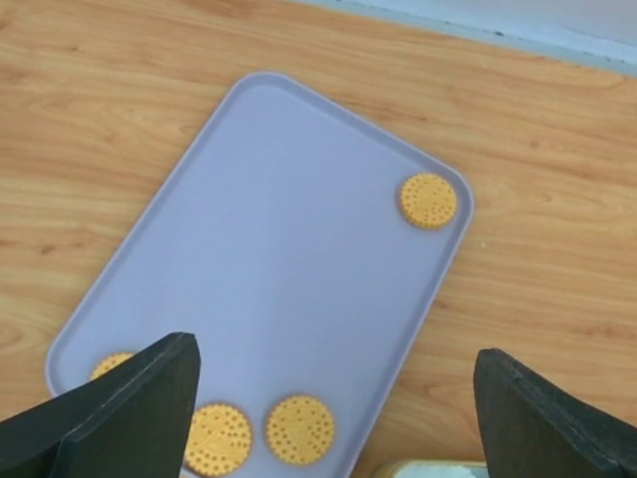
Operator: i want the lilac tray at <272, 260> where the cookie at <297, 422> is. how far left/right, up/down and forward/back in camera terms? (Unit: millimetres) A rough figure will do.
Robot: right: 21mm / down: 114mm / back: 41mm
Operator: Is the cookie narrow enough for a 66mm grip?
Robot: yes
